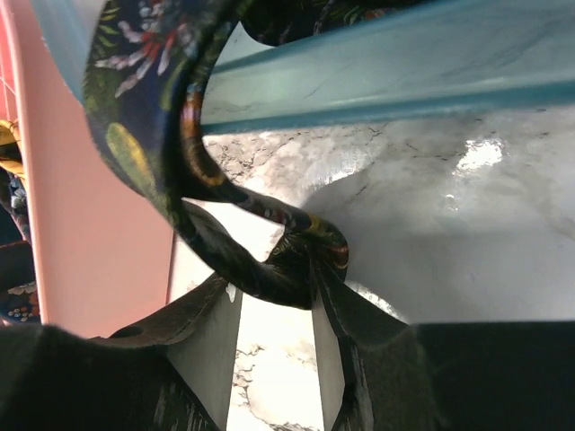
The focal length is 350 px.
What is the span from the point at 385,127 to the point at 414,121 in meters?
0.01

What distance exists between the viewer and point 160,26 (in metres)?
0.06

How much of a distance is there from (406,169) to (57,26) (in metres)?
0.12

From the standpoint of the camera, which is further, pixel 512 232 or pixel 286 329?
pixel 286 329

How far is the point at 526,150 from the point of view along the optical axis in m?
0.10

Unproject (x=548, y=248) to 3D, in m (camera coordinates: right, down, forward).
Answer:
(0.073, 0.009, 0.098)

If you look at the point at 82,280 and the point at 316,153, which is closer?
the point at 316,153

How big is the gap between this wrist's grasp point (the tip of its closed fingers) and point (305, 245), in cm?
1.5

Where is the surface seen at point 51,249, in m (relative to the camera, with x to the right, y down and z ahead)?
(-0.119, 0.016, 0.174)

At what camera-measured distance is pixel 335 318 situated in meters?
0.09

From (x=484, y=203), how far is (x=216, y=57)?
8.9 centimetres

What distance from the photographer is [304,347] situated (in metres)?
0.18

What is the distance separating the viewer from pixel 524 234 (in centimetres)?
10.2

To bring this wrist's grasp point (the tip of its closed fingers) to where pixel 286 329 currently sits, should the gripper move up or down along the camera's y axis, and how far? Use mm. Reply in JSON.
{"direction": "down", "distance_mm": 39}

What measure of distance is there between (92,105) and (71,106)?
0.10 m

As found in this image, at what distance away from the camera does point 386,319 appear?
0.275 feet

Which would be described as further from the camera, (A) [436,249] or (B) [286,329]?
(B) [286,329]

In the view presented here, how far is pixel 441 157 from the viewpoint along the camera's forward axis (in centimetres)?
11.4

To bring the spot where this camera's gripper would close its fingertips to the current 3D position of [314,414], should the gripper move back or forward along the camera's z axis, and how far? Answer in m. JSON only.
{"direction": "forward", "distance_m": 0.032}

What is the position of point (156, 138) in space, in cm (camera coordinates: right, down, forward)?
(-2.5, -1.5, 6.5)

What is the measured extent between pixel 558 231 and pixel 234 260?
0.09 m

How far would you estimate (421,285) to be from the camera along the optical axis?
0.416 feet

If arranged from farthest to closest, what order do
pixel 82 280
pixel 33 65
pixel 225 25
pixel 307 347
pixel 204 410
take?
pixel 82 280
pixel 307 347
pixel 33 65
pixel 204 410
pixel 225 25

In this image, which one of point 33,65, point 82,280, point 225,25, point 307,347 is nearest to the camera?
point 225,25

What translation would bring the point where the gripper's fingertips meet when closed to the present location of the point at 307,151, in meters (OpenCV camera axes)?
(0.014, -0.048, 0.002)

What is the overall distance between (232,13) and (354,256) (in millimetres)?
105

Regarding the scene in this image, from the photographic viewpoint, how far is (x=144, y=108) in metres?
0.07
